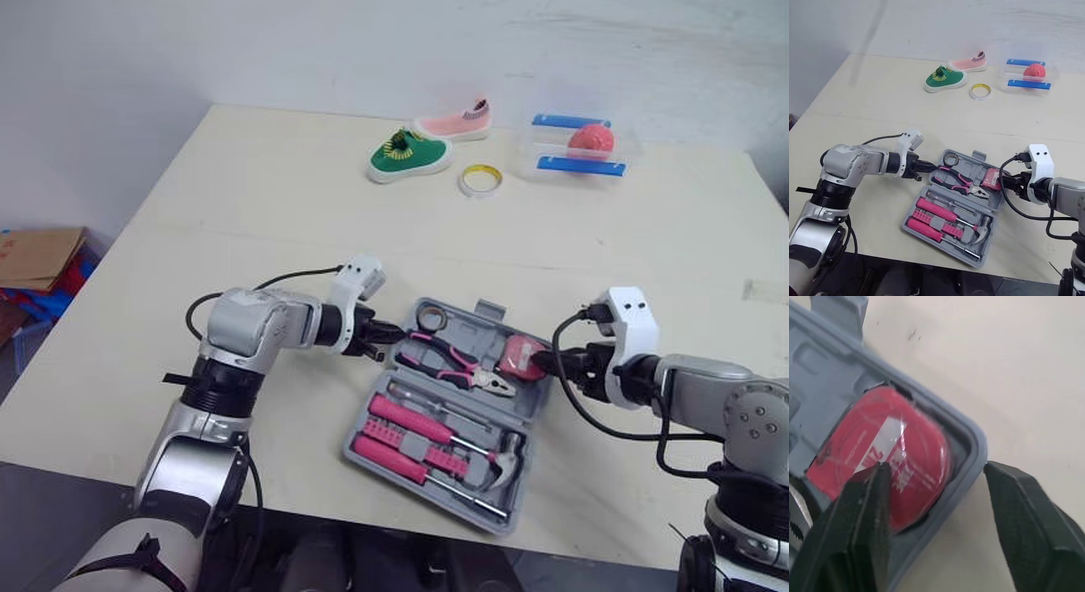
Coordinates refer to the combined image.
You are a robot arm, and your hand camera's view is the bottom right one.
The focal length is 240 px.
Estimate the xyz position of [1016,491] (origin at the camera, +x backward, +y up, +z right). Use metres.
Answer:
(-0.072, -0.014, 0.023)

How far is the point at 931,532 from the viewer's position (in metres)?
0.10

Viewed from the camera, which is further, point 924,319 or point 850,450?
point 924,319

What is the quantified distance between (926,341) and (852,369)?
48mm

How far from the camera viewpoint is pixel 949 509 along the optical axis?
0.320 ft

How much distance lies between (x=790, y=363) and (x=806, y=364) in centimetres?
1.1

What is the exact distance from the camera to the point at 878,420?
102 millimetres

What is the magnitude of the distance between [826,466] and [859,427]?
2.3cm

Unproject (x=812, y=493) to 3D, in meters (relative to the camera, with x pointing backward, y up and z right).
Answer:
(-0.110, -0.023, -0.059)

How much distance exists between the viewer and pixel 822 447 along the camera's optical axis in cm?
11.0

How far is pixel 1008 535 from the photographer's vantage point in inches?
2.99

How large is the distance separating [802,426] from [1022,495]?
10.9cm

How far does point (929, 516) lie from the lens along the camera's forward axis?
0.10 m

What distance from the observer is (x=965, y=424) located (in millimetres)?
100

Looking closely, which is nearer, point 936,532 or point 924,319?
point 936,532

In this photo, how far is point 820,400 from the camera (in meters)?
0.12

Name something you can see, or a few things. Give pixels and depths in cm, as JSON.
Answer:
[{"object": "red tape measure", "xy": [901, 437], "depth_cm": 9.7}]

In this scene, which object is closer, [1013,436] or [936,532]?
[936,532]
